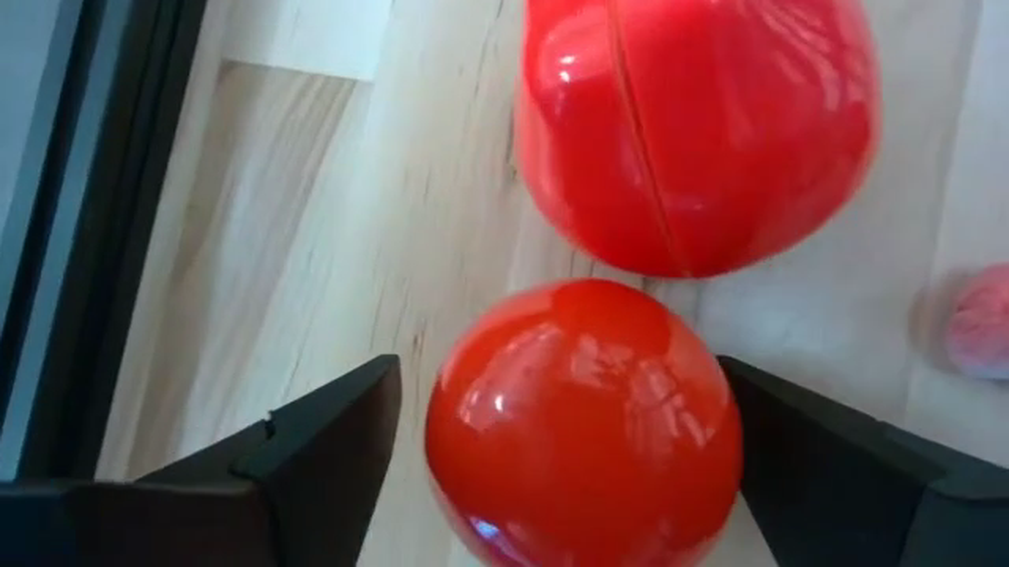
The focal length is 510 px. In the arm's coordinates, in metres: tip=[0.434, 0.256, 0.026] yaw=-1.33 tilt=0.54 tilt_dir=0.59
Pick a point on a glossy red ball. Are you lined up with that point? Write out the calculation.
Glossy red ball: at (584, 418)
Where the gripper would land: (555, 377)
Error right in the picture ≈ 0.008 m
Error up in the picture ≈ -0.005 m
Picture right, in the arm's axes = (cos(yaw), sin(yaw)) = (cos(-1.33), sin(-1.33)) = (0.238, -0.971)
Picture up, in the arm's axes = (-sin(yaw), cos(yaw)) = (0.971, 0.238)
Move = error right * picture right + error up * picture up = 0.008 * (0.238, -0.971) + (-0.005) * (0.971, 0.238) = (-0.003, -0.009) m
New position = tip + move = (0.434, 0.256) + (-0.003, -0.009) = (0.431, 0.247) m
Distance to move = sqrt((-0.003)^2 + (-0.009)^2) = 0.009 m
Lined up (within 0.02 m)? 0.009 < 0.02, so yes
